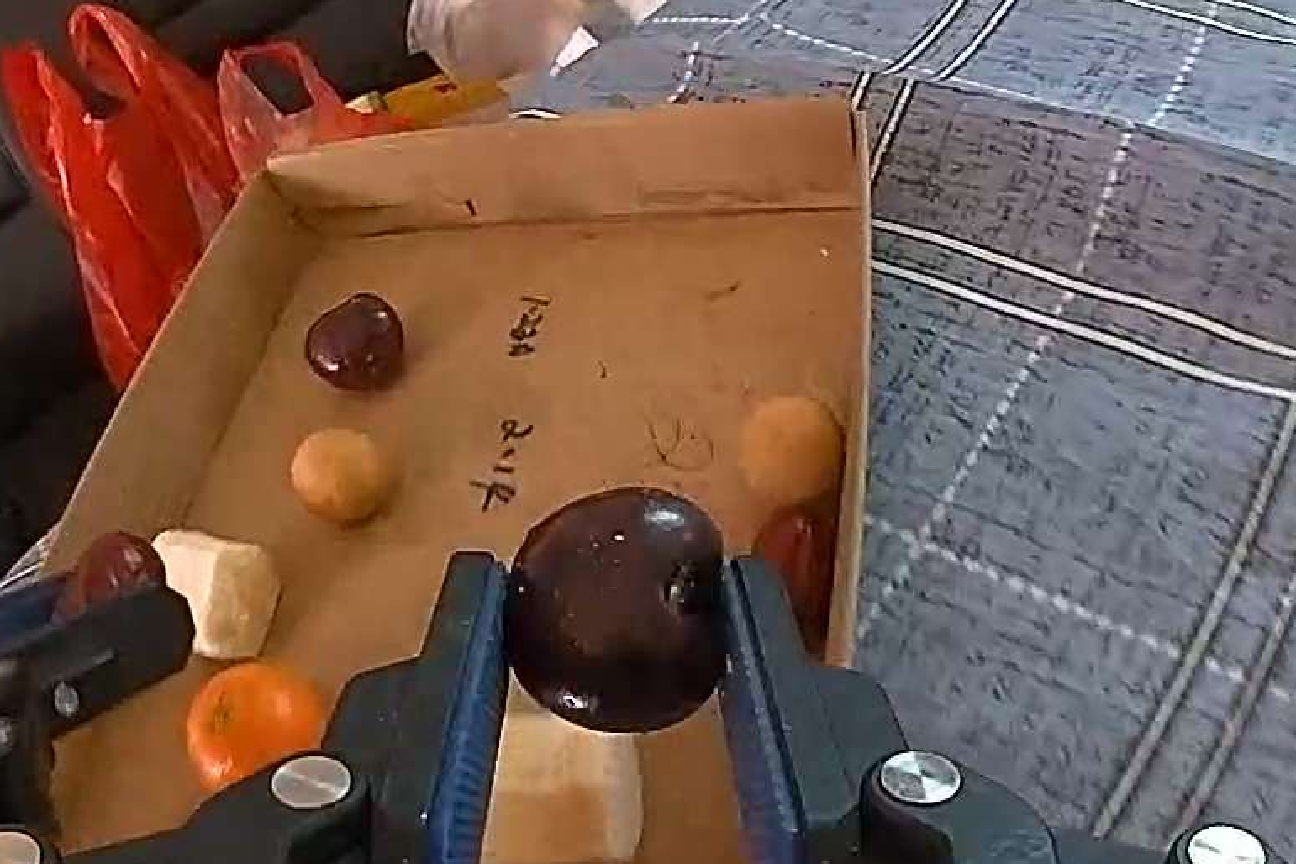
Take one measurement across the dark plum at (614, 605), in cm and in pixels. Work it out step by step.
Real span ≈ 2.8 cm
Opposite edges: (614, 489), (614, 730)
Apparent span = 730 - 489 = 241 px
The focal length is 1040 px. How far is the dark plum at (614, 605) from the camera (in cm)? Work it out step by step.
Depth = focal length × real span / apparent span = 1040 × 2.8 / 241 = 12.1 cm
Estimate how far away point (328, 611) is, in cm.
25.6
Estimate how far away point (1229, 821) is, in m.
0.158
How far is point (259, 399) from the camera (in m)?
0.320
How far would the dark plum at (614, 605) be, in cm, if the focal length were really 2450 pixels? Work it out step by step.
Depth = focal length × real span / apparent span = 2450 × 2.8 / 241 = 28.5 cm
